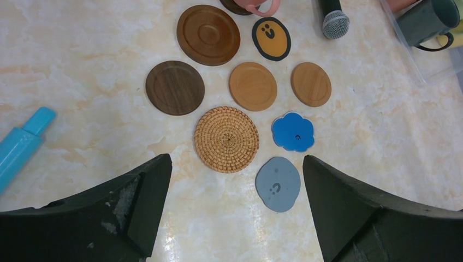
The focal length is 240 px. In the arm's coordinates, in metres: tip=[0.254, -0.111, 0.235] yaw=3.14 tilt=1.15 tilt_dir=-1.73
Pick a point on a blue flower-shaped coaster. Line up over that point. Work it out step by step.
Blue flower-shaped coaster: at (291, 127)
Where the gripper would land: (188, 179)
Error right in the image ≈ 0.179 m
Error up in the image ≈ 0.093 m
Image right, in the arm's axes = (cos(yaw), sin(yaw)) = (cos(3.14), sin(3.14)) = (-1.000, 0.002)
Image up, in the arm's axes = (-sin(yaw), cos(yaw)) = (-0.002, -1.000)
Move = error right × image right + error up × image up = 0.179 × (-1.000, 0.002) + 0.093 × (-0.002, -1.000) = (-0.179, -0.093) m
Goal = tip + move = (0.254, -0.111) + (-0.179, -0.093) = (0.075, -0.204) m
Length of the move = √((-0.179)² + (-0.093)²) = 0.202 m
Lined up before moving (within 0.02 m)? 0.202 ≥ 0.02, so no
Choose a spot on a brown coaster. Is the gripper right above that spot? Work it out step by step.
Brown coaster: at (225, 133)
Where the gripper would land: (188, 179)
Error right in the image ≈ 0.055 m
Error up in the image ≈ 0.073 m
Image right, in the arm's axes = (cos(yaw), sin(yaw)) = (cos(3.14), sin(3.14)) = (-1.000, 0.002)
Image up, in the arm's axes = (-sin(yaw), cos(yaw)) = (-0.002, -1.000)
Move = error right × image right + error up × image up = 0.055 × (-1.000, 0.002) + 0.073 × (-0.002, -1.000) = (-0.055, -0.073) m
Goal = tip + move = (0.254, -0.111) + (-0.055, -0.073) = (0.199, -0.184) m
Length of the move = √((-0.055)² + (-0.073)²) = 0.091 m
Lined up (within 0.02 m)? 0.091 ≥ 0.02, so no
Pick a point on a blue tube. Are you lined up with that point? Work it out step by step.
Blue tube: at (19, 144)
Where the gripper would land: (188, 179)
Error right in the image ≈ -0.200 m
Error up in the image ≈ 0.034 m
Image right, in the arm's axes = (cos(yaw), sin(yaw)) = (cos(3.14), sin(3.14)) = (-1.000, 0.002)
Image up, in the arm's axes = (-sin(yaw), cos(yaw)) = (-0.002, -1.000)
Move = error right × image right + error up × image up = -0.200 × (-1.000, 0.002) + 0.034 × (-0.002, -1.000) = (0.200, -0.034) m
Goal = tip + move = (0.254, -0.111) + (0.200, -0.034) = (0.454, -0.145) m
Length of the move = √(0.200² + (-0.034)²) = 0.203 m
Lined up (within 0.02 m)? 0.203 ≥ 0.02, so no
